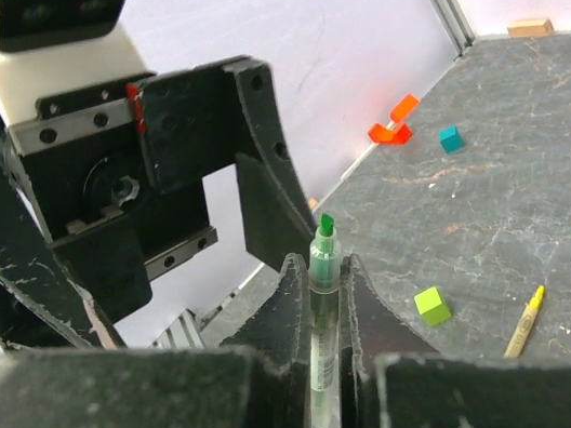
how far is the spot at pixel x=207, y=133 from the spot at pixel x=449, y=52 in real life 81 centimetres.
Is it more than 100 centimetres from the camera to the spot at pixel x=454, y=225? No.
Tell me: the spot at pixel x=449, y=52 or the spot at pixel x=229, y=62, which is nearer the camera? The spot at pixel x=229, y=62.
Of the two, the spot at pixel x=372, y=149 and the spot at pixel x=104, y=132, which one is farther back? The spot at pixel x=372, y=149.
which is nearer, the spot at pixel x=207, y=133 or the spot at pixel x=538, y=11 The spot at pixel x=207, y=133.
